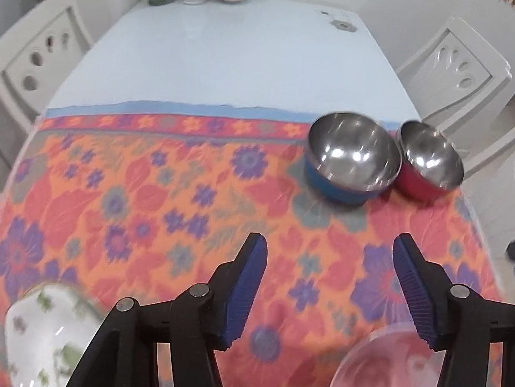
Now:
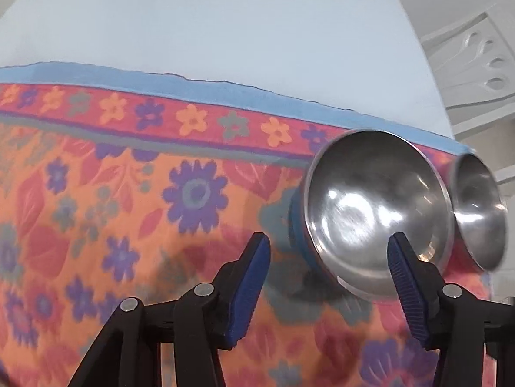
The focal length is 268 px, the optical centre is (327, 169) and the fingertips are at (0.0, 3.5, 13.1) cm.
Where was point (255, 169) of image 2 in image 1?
[282, 147]
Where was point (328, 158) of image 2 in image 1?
[315, 131]
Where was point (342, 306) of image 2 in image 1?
[345, 218]
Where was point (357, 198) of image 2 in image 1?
[339, 151]
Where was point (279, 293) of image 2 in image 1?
[302, 208]
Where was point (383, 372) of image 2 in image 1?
[383, 271]
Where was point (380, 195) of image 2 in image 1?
[353, 148]
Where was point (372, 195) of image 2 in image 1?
[348, 149]
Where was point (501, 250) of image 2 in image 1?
[460, 179]
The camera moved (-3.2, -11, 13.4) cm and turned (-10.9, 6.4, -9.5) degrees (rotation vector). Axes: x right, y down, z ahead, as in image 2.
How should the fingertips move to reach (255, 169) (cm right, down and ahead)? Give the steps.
Same point in image 1: (282, 147)
Lens distortion: small
Corrected for the turn = (282, 147) rotated by (10.9, -6.4, 9.5) degrees = (257, 83)
Shift in y = 83 - 169 = -86 px
Pixels from centre = 83 - 169 = -86 px
Depth = (focal length * move down - pixels from centre * move ahead) / shift = (268 * (-11) - (-86) * 13.4) / (-86) = (-2948 - (-1152.4)) / (-86) = -1795.6 / (-86) = 20.9 cm
Right of the camera ≈ -5.8 cm
Down from the camera ≈ 0.0 cm
From the fingertips = (right, down, depth) - fingertips = (-5.8, 0.0, 20.9) - (0.0, 3.5, 13.1) = (-5.8, -3.5, 7.8) cm
Would closing now pinch that exact spot? no
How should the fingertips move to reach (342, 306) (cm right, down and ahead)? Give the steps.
Same point in image 1: (345, 218)
Lens distortion: too large to triangulate
Depth ≈ 19.2 cm
Right of the camera ≈ 1.2 cm
Down from the camera ≈ 10.8 cm
From the fingertips = (right, down, depth) - fingertips = (1.2, 10.8, 19.2) - (0.0, 3.5, 13.1) = (1.2, 7.3, 6.1) cm
Would closing now pinch that exact spot? no
